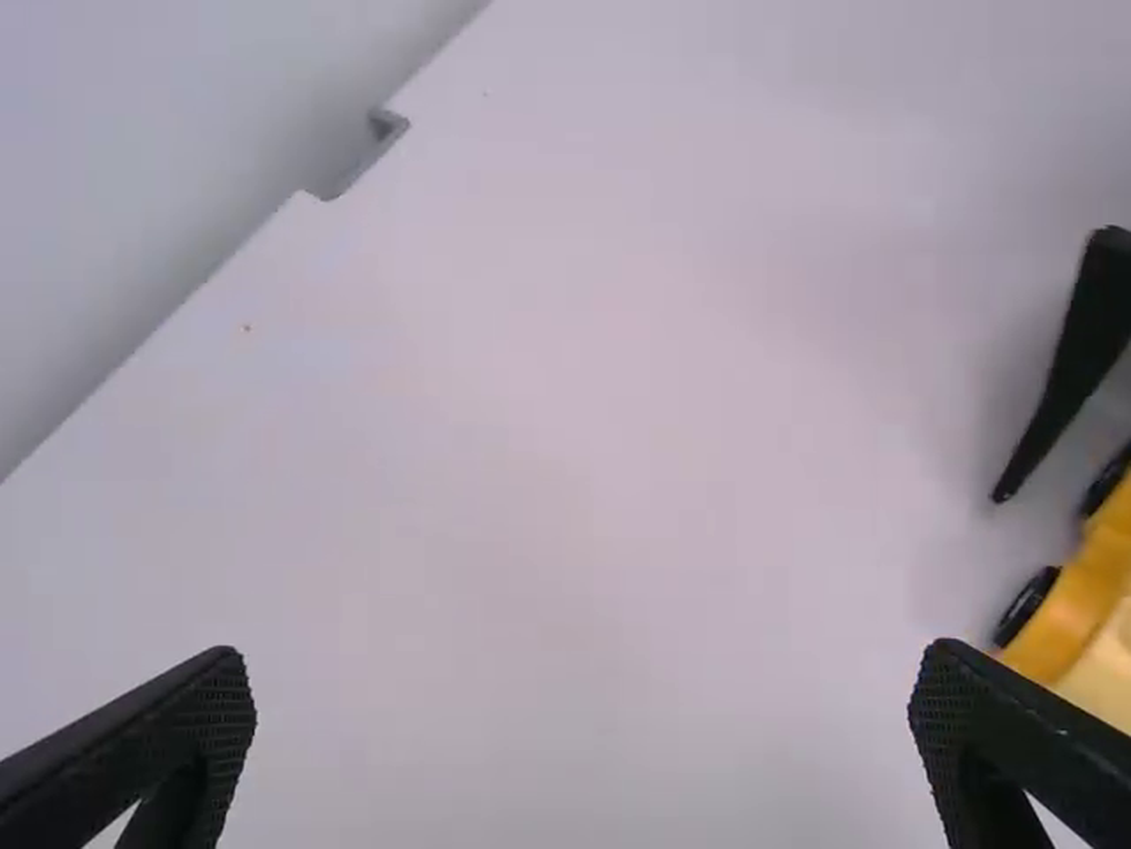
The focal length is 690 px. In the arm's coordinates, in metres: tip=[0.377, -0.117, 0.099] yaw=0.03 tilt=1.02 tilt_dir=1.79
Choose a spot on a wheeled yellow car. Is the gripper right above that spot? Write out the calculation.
Wheeled yellow car: pixel (1082, 593)
Going straight down, the gripper lands at: (719, 764)
Offset right in the picture ≈ 0.099 m
Offset up in the picture ≈ 0.033 m
Picture right, in the arm's axes = (cos(yaw), sin(yaw)) = (cos(0.03), sin(0.03)) = (1.000, 0.030)
Picture up, in the arm's axes = (-sin(yaw), cos(yaw)) = (-0.030, 1.000)
Move = offset right * picture right + offset up * picture up = 0.099 * (1.000, 0.030) + 0.033 * (-0.030, 1.000) = (0.098, 0.036) m
Target = tip + move = (0.377, -0.117) + (0.098, 0.036) = (0.475, -0.081) m
Distance to move = sqrt(0.098^2 + 0.036^2) = 0.104 m
Lined up (within 0.02 m)? 0.104 >= 0.02, so no
